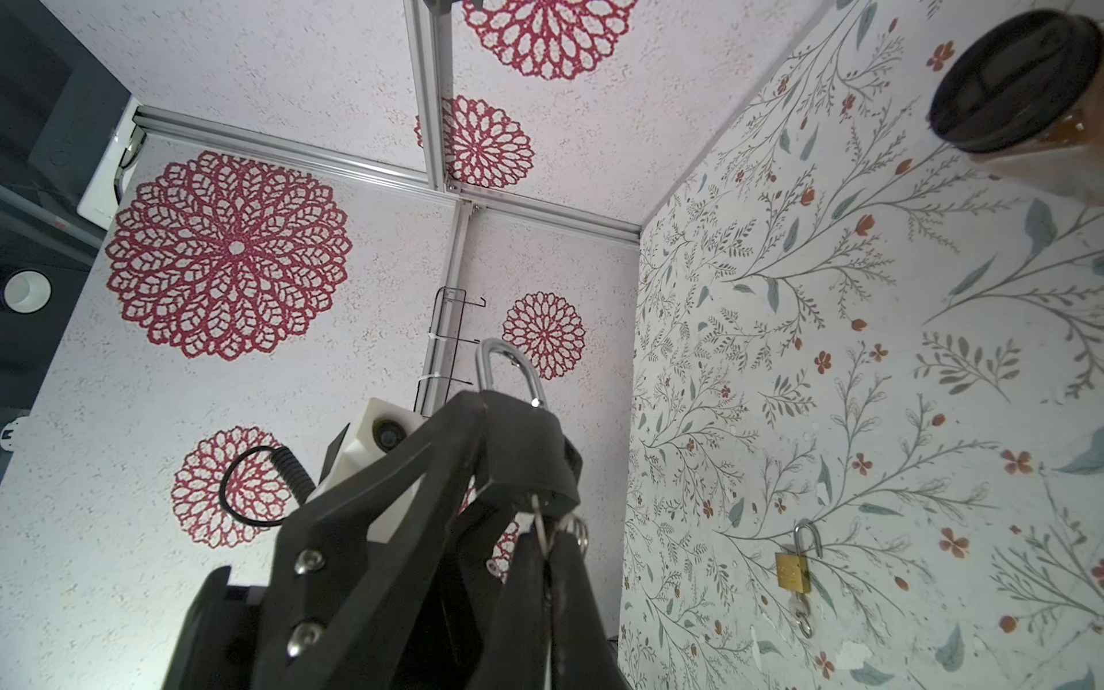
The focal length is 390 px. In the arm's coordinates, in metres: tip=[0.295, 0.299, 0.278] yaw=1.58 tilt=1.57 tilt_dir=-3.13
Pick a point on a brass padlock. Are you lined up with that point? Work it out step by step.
Brass padlock: at (791, 564)
Where the gripper would land, going straight down: (544, 556)
Offset right in the image ≈ -0.164 m, after correcting for the viewing angle (in raw pixels, the point is right of the landing spot)
Offset up in the image ≈ 0.136 m, after correcting for the viewing angle (in raw pixels, the point is below the landing spot)
Image right, in the arm's axes = (cos(yaw), sin(yaw)) = (cos(1.58), sin(1.58)) = (-0.009, 1.000)
Image up, in the arm's axes = (-sin(yaw), cos(yaw)) = (-1.000, -0.009)
Move = offset right · image right + offset up · image up = -0.164 · (-0.009, 1.000) + 0.136 · (-1.000, -0.009) = (-0.135, -0.165) m
Target = tip + move = (0.295, 0.299) + (-0.135, -0.165) = (0.160, 0.134) m
Length of the move = √((-0.135)² + (-0.165)²) = 0.213 m
Lined up (within 0.02 m)? 0.213 ≥ 0.02, so no
